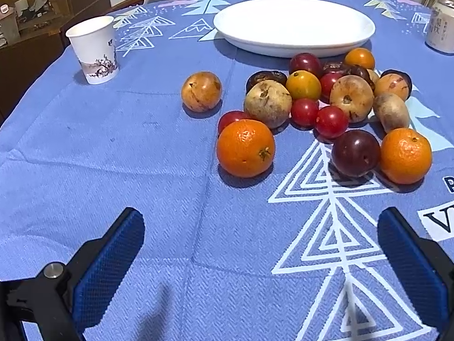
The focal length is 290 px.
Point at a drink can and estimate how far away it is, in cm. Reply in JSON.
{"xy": [444, 26], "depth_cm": 39.0}
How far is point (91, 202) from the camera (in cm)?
20.6
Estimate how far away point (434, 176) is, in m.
0.220
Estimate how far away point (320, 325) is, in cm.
13.6
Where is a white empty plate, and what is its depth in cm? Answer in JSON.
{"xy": [295, 25], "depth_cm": 47.5}
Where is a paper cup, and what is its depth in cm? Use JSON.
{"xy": [94, 50], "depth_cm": 32.7}
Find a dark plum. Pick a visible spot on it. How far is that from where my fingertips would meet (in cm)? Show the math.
Where the fingertips would meet: at (259, 205), depth ~ 13.1 cm
Dark plum: at (355, 153), depth ~ 20.7 cm
Forward = object depth - fingertip depth = 20.7 - 13.1 = 7.6 cm
Right of the fingertips ~ 7.3 cm
Down from the fingertips ~ -1.8 cm
Distance = sqrt(forward**2 + right**2 + down**2) = sqrt(7.6**2 + 7.3**2 + (-1.8)**2) = 10.7 cm
